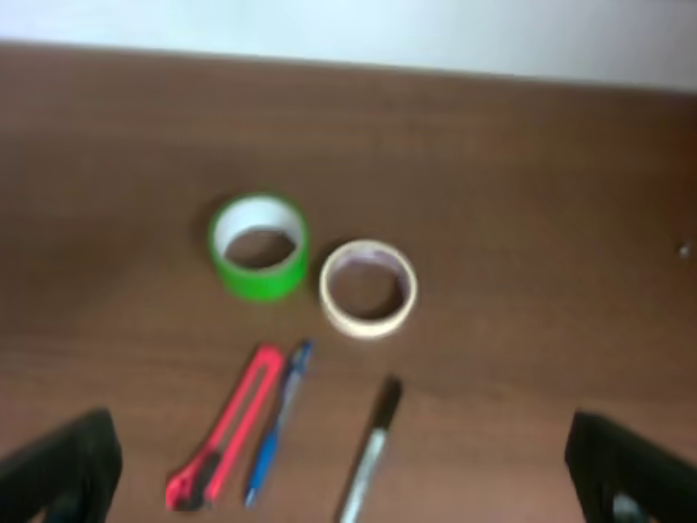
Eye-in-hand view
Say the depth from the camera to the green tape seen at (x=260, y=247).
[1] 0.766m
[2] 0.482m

[2]

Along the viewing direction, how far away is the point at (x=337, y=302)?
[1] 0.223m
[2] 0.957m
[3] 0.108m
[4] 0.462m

[4]

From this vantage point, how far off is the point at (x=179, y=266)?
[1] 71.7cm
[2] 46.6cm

[2]

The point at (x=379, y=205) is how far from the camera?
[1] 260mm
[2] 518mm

[2]

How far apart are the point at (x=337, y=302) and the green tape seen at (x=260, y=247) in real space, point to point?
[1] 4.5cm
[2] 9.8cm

[2]

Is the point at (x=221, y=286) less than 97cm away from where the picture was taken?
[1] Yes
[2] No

[1]

